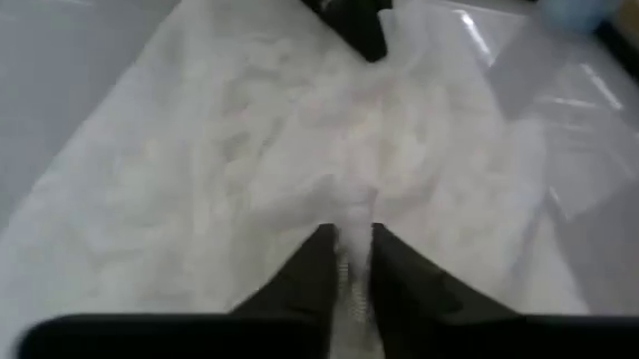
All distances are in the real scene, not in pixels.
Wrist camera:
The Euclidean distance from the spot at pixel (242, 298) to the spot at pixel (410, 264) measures 5 cm.
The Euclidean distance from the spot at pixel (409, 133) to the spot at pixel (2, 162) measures 18 cm.
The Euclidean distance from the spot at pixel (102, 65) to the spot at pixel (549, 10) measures 38 cm.
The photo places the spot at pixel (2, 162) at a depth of 14 cm.
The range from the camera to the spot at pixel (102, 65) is 18 cm.
